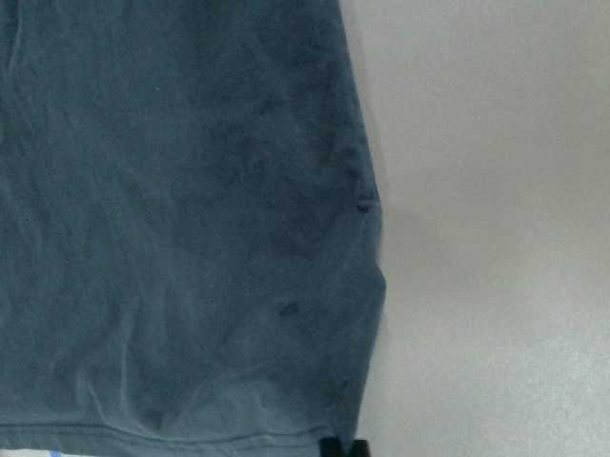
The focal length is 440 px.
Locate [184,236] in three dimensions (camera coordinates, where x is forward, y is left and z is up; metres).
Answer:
(0.252, 0.070, -0.005)

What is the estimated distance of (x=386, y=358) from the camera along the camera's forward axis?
0.243m

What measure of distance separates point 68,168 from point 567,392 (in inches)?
11.87

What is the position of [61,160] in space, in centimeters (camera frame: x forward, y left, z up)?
(26.2, 14.6, 4.0)

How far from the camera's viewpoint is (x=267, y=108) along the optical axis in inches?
8.98

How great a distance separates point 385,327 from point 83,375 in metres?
0.201

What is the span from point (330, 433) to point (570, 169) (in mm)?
165

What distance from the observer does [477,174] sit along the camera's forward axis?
211 mm

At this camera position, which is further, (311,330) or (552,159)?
(311,330)

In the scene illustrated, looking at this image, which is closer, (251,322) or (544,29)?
(544,29)

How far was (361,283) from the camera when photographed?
225 millimetres

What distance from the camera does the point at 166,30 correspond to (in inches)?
9.18

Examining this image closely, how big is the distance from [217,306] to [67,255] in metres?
0.106

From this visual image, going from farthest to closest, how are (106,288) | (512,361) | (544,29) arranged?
(106,288) > (512,361) > (544,29)

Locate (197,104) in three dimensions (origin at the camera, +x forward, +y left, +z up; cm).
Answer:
(23.6, 5.8, 6.6)

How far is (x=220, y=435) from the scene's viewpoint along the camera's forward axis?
0.829 feet

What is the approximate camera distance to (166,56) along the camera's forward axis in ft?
0.770

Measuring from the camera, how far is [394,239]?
0.748 feet

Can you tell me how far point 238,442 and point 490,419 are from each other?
0.138 metres

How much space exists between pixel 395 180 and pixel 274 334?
10.6 centimetres

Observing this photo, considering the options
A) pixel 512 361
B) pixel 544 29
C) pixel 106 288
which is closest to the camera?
pixel 544 29

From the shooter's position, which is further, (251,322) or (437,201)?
(251,322)

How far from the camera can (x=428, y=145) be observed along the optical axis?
8.43 inches
